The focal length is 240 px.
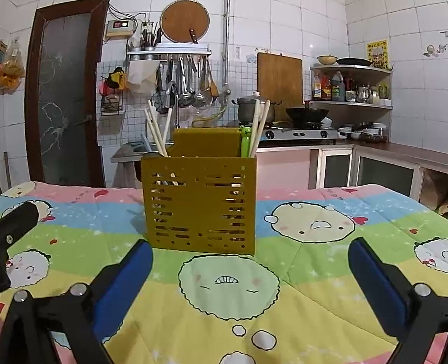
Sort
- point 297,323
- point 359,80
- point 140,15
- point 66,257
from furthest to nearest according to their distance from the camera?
1. point 359,80
2. point 140,15
3. point 66,257
4. point 297,323

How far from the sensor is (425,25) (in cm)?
104.2

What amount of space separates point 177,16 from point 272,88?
3.113 feet

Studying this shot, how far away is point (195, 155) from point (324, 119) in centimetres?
163.7

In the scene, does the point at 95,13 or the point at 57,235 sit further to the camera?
the point at 95,13

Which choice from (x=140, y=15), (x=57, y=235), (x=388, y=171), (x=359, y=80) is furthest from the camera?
(x=359, y=80)

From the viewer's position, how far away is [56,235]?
0.327 meters

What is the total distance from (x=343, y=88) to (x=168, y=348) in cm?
213.8

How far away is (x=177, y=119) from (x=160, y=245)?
4.339ft

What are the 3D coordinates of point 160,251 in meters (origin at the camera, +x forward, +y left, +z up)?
(0.316, 0.089, -0.096)

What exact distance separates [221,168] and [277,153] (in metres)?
1.134

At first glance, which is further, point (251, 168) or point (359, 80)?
point (359, 80)

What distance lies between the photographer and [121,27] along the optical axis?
4.261 ft

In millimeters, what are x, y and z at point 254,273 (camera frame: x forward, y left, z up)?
(264, -34, -108)

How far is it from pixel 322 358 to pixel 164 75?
1671mm

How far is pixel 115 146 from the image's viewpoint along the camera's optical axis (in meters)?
1.561

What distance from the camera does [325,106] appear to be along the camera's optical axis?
193.4cm

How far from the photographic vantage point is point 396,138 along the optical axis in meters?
1.625

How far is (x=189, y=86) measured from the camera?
1529mm

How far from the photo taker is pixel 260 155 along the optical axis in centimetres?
133.2

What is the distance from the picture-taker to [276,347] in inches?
6.27

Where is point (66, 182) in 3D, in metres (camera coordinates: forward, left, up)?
(1.526, 1.196, -0.019)

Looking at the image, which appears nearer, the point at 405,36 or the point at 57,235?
the point at 57,235
